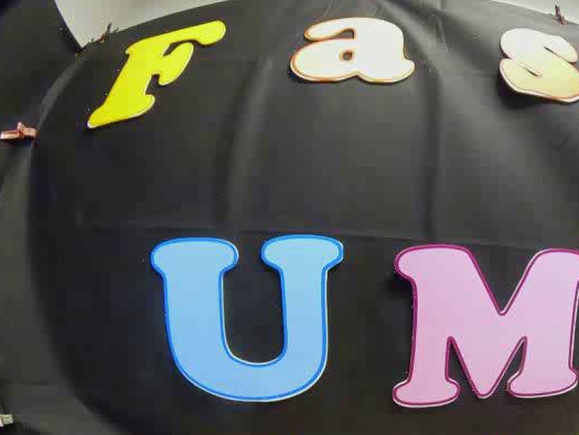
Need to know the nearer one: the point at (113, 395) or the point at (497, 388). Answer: the point at (497, 388)
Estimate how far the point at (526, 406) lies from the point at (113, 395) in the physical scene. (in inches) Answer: about 31.8 inches
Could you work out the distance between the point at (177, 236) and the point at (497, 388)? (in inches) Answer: about 24.7 inches
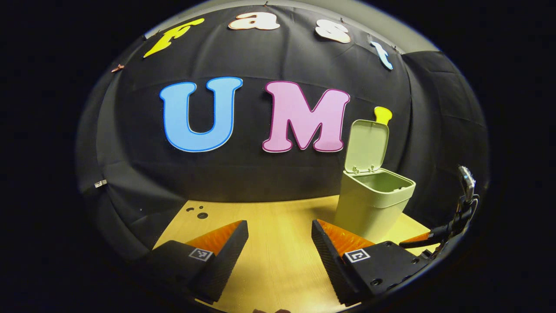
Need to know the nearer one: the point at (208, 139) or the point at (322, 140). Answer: the point at (208, 139)
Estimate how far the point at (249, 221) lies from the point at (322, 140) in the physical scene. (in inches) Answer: about 19.3 inches
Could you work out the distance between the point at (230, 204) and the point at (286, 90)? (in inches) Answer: about 24.9 inches
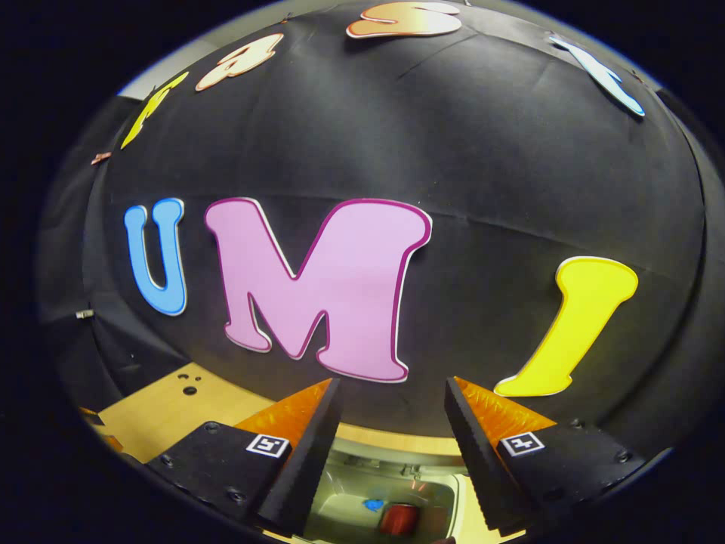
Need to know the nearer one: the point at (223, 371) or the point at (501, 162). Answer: the point at (501, 162)
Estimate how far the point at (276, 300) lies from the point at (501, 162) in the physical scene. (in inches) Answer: about 14.0 inches
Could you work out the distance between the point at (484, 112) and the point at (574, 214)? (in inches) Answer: about 6.9 inches
